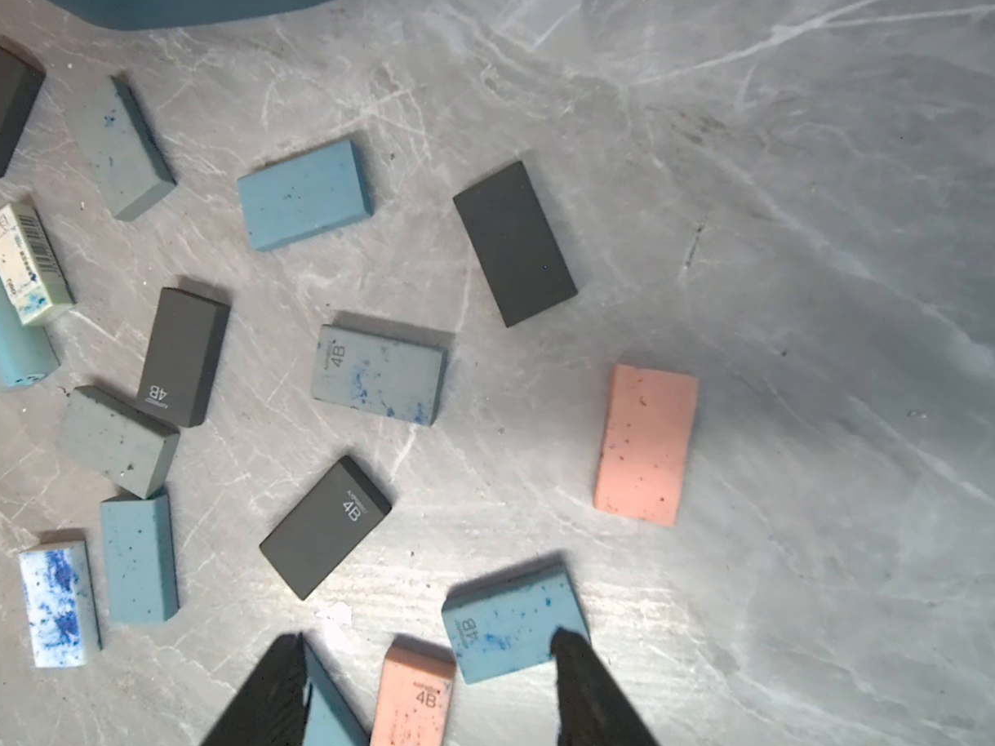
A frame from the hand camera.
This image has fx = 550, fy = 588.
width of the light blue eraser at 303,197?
26 mm.
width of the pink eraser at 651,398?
25 mm.
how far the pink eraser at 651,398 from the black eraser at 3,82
266 mm.
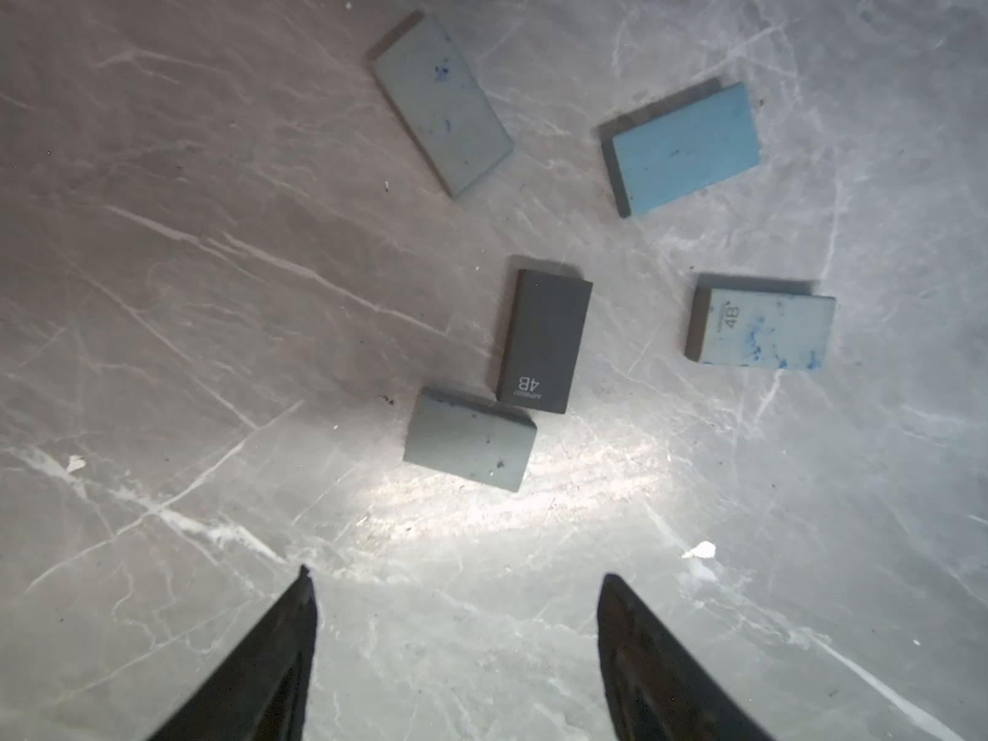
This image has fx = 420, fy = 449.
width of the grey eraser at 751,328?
24 mm.
